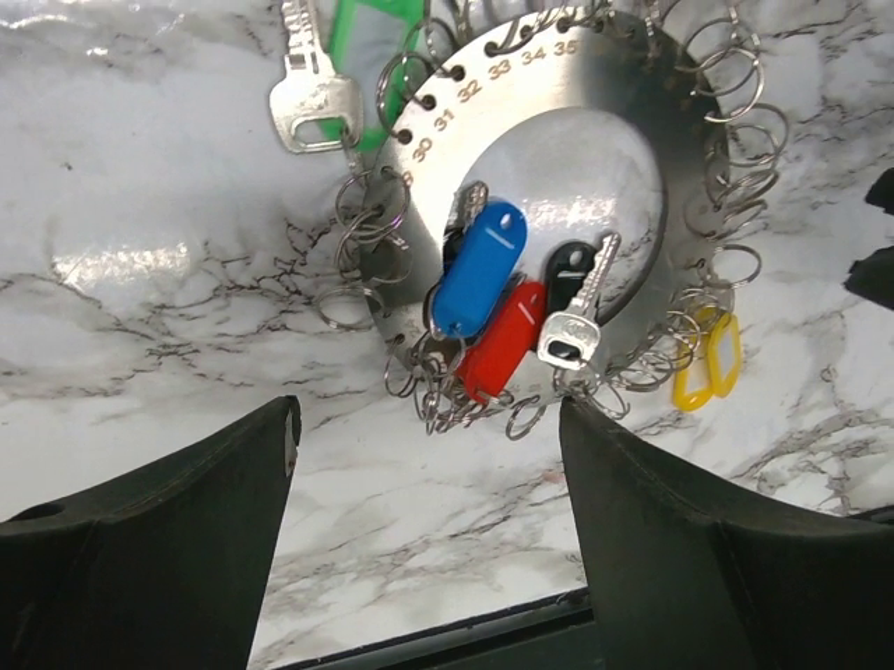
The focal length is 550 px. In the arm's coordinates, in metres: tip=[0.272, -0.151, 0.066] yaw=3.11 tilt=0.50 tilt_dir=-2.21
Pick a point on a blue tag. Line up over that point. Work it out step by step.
Blue tag: at (467, 296)
Spot straight below the gripper: (392, 338)
Error right in the picture ≈ 0.025 m
Error up in the picture ≈ 0.015 m
Picture right, in the arm's axes = (cos(yaw), sin(yaw)) = (cos(3.11), sin(3.11)) = (-1.000, 0.032)
Picture up, in the arm's axes = (-sin(yaw), cos(yaw)) = (-0.032, -1.000)
Move = error right × picture right + error up × picture up = 0.025 × (-1.000, 0.032) + 0.015 × (-0.032, -1.000) = (-0.025, -0.014) m
New position = tip + move = (0.272, -0.151) + (-0.025, -0.014) = (0.247, -0.165) m
Distance to move = √((-0.025)² + (-0.014)²) = 0.029 m
Lined up before the move (within 0.02 m)? 0.029 ≥ 0.02, so no
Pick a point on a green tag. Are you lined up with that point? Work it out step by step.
Green tag: at (370, 28)
Spot straight below the gripper: (392, 338)
Error right in the picture ≈ -0.001 m
Error up in the picture ≈ 0.094 m
Picture right, in the arm's axes = (cos(yaw), sin(yaw)) = (cos(3.11), sin(3.11)) = (-1.000, 0.032)
Picture up, in the arm's axes = (-sin(yaw), cos(yaw)) = (-0.032, -1.000)
Move = error right × picture right + error up × picture up = -0.001 × (-1.000, 0.032) + 0.094 × (-0.032, -1.000) = (-0.002, -0.094) m
New position = tip + move = (0.272, -0.151) + (-0.002, -0.094) = (0.270, -0.245) m
Distance to move = √((-0.002)² + (-0.094)²) = 0.094 m
Lined up (within 0.02 m)? 0.094 ≥ 0.02, so no
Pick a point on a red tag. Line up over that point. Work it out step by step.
Red tag: at (510, 335)
Spot straight below the gripper: (392, 338)
Error right in the picture ≈ 0.041 m
Error up in the picture ≈ -0.002 m
Picture right, in the arm's axes = (cos(yaw), sin(yaw)) = (cos(3.11), sin(3.11)) = (-1.000, 0.032)
Picture up, in the arm's axes = (-sin(yaw), cos(yaw)) = (-0.032, -1.000)
Move = error right × picture right + error up × picture up = 0.041 × (-1.000, 0.032) + (-0.002) × (-0.032, -1.000) = (-0.041, 0.003) m
New position = tip + move = (0.272, -0.151) + (-0.041, 0.003) = (0.231, -0.148) m
Distance to move = √((-0.041)² + 0.003²) = 0.041 m
Lined up before the move (within 0.02 m)? 0.041 ≥ 0.02, so no
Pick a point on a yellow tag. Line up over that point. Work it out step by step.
Yellow tag: at (724, 345)
Spot straight below the gripper: (392, 338)
Error right in the picture ≈ 0.145 m
Error up in the picture ≈ -0.025 m
Picture right, in the arm's axes = (cos(yaw), sin(yaw)) = (cos(3.11), sin(3.11)) = (-1.000, 0.032)
Picture up, in the arm's axes = (-sin(yaw), cos(yaw)) = (-0.032, -1.000)
Move = error right × picture right + error up × picture up = 0.145 × (-1.000, 0.032) + (-0.025) × (-0.032, -1.000) = (-0.144, 0.030) m
New position = tip + move = (0.272, -0.151) + (-0.144, 0.030) = (0.128, -0.121) m
Distance to move = √((-0.144)² + 0.030²) = 0.147 m
Lined up before the move (within 0.02 m)? 0.147 ≥ 0.02, so no
